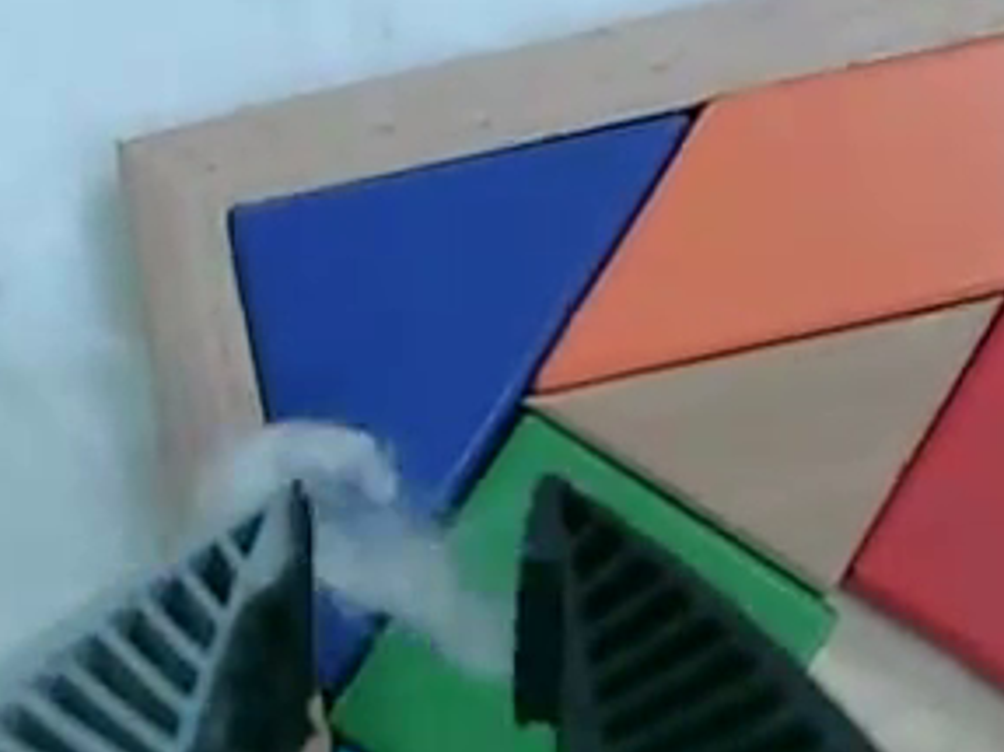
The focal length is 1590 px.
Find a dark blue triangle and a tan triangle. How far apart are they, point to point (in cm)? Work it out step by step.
Dark blue triangle: at (407, 299), depth ≈ 14.4 cm
Tan triangle: at (788, 438), depth ≈ 14.2 cm
Offset in the image plane ≈ 3.6 cm
Depth offset = 14.4 - 14.2 = 0.2 cm
Distance = sqrt(offset in the image plane^2 + depth offset^2) = sqrt(3.6^2 + 0.2^2) = 3.6 cm
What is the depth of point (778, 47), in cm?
14.9
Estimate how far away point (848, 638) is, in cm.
14.3
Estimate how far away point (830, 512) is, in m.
0.14
